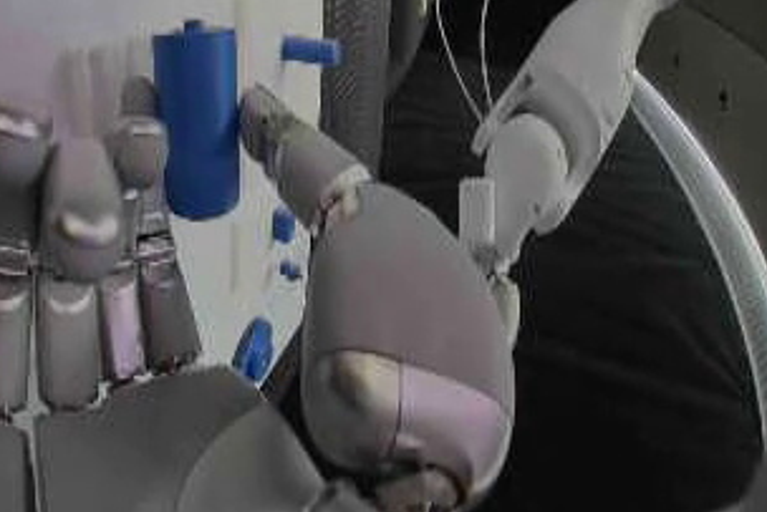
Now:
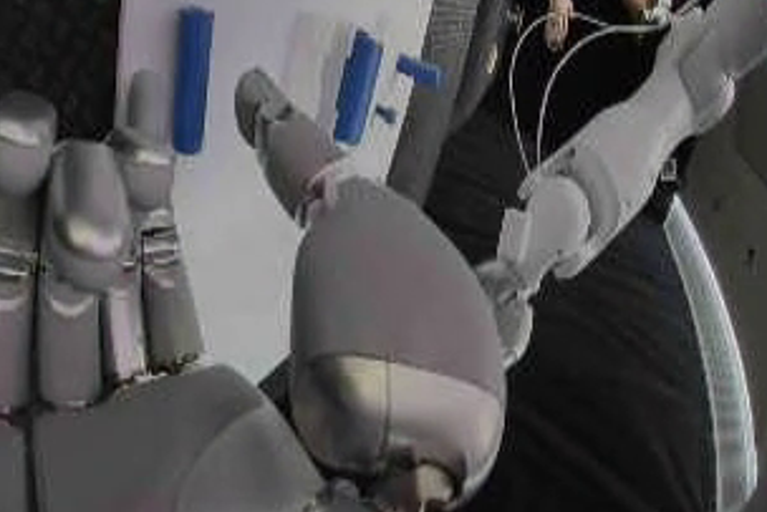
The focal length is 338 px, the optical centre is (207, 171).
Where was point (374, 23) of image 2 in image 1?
[230, 17]
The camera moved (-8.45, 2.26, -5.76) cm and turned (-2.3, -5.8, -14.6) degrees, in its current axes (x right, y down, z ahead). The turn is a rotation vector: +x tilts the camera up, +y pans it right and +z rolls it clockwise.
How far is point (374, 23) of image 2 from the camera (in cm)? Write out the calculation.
Same point in image 1: (230, 17)
Lens distortion: too large to triangulate
Depth ~ 24.9 cm
